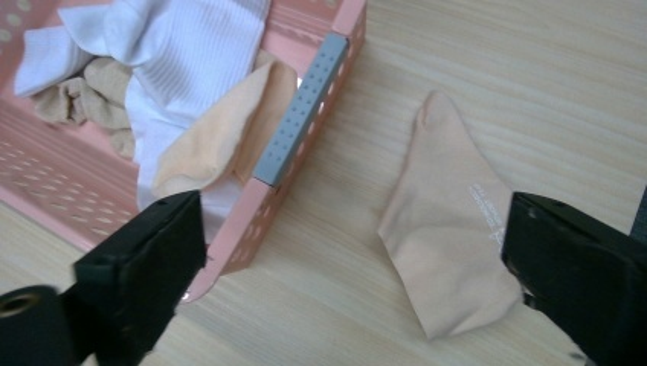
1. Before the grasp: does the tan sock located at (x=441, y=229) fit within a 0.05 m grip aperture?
No
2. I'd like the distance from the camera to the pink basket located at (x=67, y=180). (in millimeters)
229 mm
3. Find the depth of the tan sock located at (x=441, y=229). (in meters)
0.213 m
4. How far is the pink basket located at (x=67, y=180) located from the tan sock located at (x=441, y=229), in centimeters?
25.6 cm
